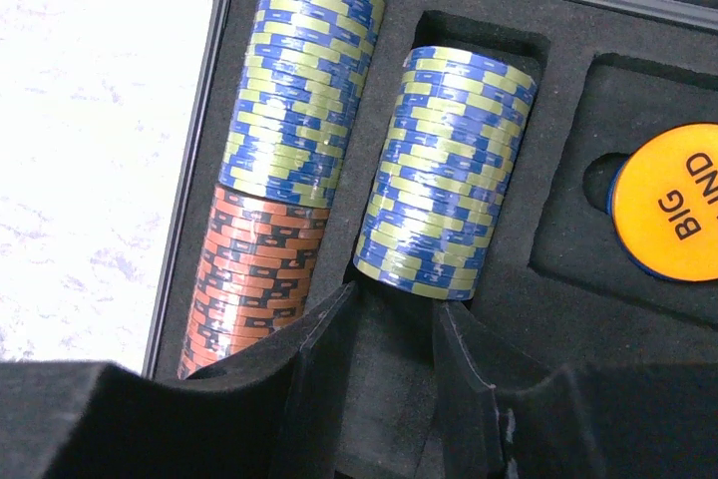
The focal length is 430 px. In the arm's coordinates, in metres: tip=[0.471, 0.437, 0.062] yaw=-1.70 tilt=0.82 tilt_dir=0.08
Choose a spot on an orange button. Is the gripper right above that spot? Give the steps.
Orange button: pixel (698, 197)
Where the gripper would land: (393, 290)
Gap right in the picture ≈ 0.097 m
Gap up in the picture ≈ 0.032 m
Picture right, in the arm's axes = (cos(yaw), sin(yaw)) = (cos(-1.70), sin(-1.70)) = (-0.129, -0.992)
Picture up, in the arm's axes = (-sin(yaw), cos(yaw)) = (0.992, -0.129)
Move = gap right * picture right + gap up * picture up = 0.097 * (-0.129, -0.992) + 0.032 * (0.992, -0.129) = (0.019, -0.100) m
Target = tip + move = (0.471, 0.437) + (0.019, -0.100) = (0.490, 0.337) m
Distance to move = sqrt(0.019^2 + (-0.100)^2) = 0.102 m
Lined up (within 0.02 m)? 0.102 >= 0.02, so no
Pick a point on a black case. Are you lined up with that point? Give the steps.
Black case: pixel (642, 67)
Where the gripper would land: (393, 290)
Gap right in the picture ≈ 0.078 m
Gap up in the picture ≈ 0.071 m
Picture right, in the arm's axes = (cos(yaw), sin(yaw)) = (cos(-1.70), sin(-1.70)) = (-0.129, -0.992)
Picture up, in the arm's axes = (-sin(yaw), cos(yaw)) = (0.992, -0.129)
Move = gap right * picture right + gap up * picture up = 0.078 * (-0.129, -0.992) + 0.071 * (0.992, -0.129) = (0.060, -0.087) m
Target = tip + move = (0.471, 0.437) + (0.060, -0.087) = (0.531, 0.350) m
Distance to move = sqrt(0.060^2 + (-0.087)^2) = 0.106 m
Lined up (within 0.02 m)? 0.106 >= 0.02, so no
